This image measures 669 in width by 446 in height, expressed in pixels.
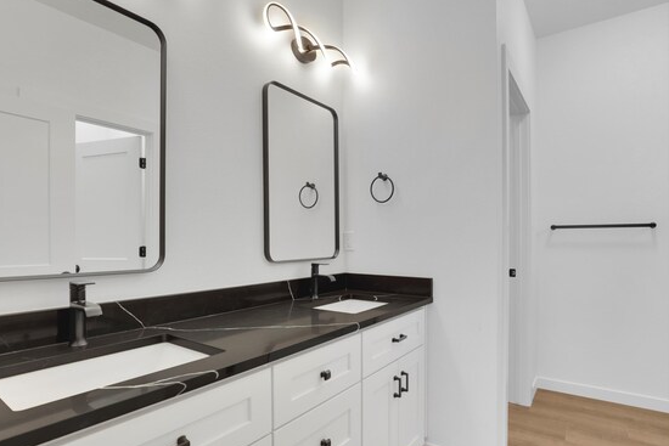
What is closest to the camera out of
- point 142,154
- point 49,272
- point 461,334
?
point 49,272

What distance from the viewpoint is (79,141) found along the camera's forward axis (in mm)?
1268

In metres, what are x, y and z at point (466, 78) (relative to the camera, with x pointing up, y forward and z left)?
(0.72, 2.01, -0.65)

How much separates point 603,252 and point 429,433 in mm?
1821

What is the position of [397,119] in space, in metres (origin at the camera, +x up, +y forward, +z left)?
(0.56, 2.23, -0.34)

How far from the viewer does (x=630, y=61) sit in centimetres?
278

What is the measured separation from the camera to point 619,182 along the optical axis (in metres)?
2.78

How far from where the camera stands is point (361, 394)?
152 cm

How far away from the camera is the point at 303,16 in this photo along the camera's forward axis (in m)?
2.16

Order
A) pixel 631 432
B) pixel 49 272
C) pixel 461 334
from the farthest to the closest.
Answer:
pixel 631 432 → pixel 461 334 → pixel 49 272

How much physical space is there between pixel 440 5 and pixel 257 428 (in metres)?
2.09

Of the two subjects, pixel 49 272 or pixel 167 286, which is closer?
pixel 49 272

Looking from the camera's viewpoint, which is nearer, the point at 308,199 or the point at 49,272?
the point at 49,272

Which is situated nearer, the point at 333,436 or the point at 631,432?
the point at 333,436

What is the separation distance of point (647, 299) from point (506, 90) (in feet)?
6.09

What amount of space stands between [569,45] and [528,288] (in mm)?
1816

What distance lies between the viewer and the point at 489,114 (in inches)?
76.1

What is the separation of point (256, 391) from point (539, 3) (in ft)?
9.43

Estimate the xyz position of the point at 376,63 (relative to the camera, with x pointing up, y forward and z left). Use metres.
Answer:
(0.90, 2.32, -0.24)

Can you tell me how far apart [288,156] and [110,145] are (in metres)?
0.86

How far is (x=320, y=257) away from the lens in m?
2.23

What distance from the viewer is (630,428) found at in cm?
239

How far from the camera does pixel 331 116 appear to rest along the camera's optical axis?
2344 millimetres
